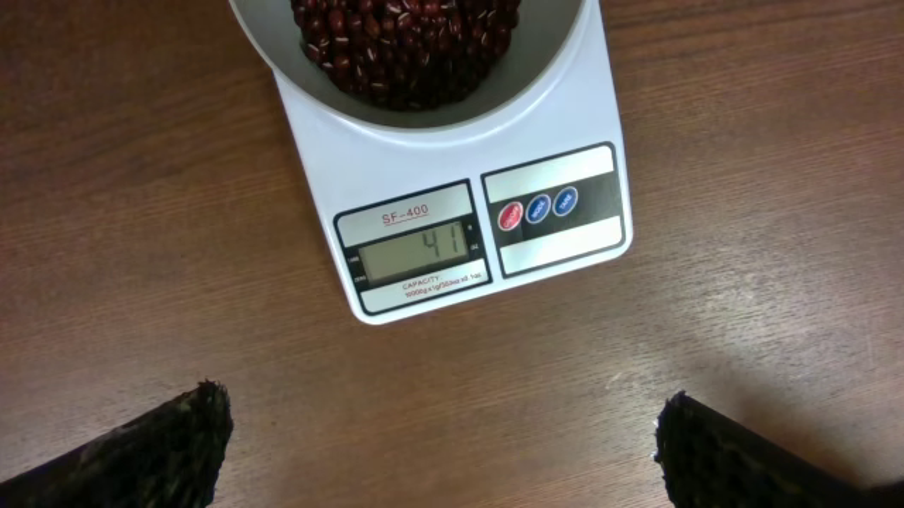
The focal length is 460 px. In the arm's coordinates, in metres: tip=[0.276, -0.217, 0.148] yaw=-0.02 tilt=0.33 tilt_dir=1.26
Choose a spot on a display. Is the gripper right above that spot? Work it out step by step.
Display: at (434, 247)
Where the gripper would land: (423, 282)
Gap right in the picture ≈ 0.006 m
Gap up in the picture ≈ 0.018 m
Picture right, in the arm's axes = (cos(yaw), sin(yaw)) = (cos(-0.02), sin(-0.02)) = (1.000, -0.020)
Picture up, in the arm's axes = (-sin(yaw), cos(yaw)) = (0.020, 1.000)
Move = gap right × picture right + gap up × picture up = 0.006 × (1.000, -0.020) + 0.018 × (0.020, 1.000) = (0.006, 0.018) m
Goal = tip + move = (0.276, -0.217) + (0.006, 0.018) = (0.282, -0.199) m
Distance to move = √(0.006² + 0.018²) = 0.019 m
Lined up (within 0.02 m)? 0.019 < 0.02, so yes
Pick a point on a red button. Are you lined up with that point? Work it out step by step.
Red button: at (513, 212)
Where the gripper would land: (423, 282)
Gap right in the picture ≈ 0.044 m
Gap up in the picture ≈ 0.036 m
Picture right, in the arm's axes = (cos(yaw), sin(yaw)) = (cos(-0.02), sin(-0.02)) = (1.000, -0.020)
Picture up, in the arm's axes = (-sin(yaw), cos(yaw)) = (0.020, 1.000)
Move = gap right × picture right + gap up × picture up = 0.044 × (1.000, -0.020) + 0.036 × (0.020, 1.000) = (0.045, 0.035) m
Goal = tip + move = (0.276, -0.217) + (0.045, 0.035) = (0.321, -0.182) m
Distance to move = √(0.045² + 0.035²) = 0.057 m
Lined up (within 0.02 m)? 0.057 ≥ 0.02, so no
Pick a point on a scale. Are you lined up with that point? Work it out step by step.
Scale: at (475, 209)
Where the gripper would land: (423, 282)
Gap right in the picture ≈ 0.025 m
Gap up in the picture ≈ 0.037 m
Picture right, in the arm's axes = (cos(yaw), sin(yaw)) = (cos(-0.02), sin(-0.02)) = (1.000, -0.020)
Picture up, in the arm's axes = (-sin(yaw), cos(yaw)) = (0.020, 1.000)
Move = gap right × picture right + gap up × picture up = 0.025 × (1.000, -0.020) + 0.037 × (0.020, 1.000) = (0.026, 0.036) m
Goal = tip + move = (0.276, -0.217) + (0.026, 0.036) = (0.302, -0.181) m
Distance to move = √(0.026² + 0.036²) = 0.044 m
Lined up (within 0.02 m)? 0.044 ≥ 0.02, so no
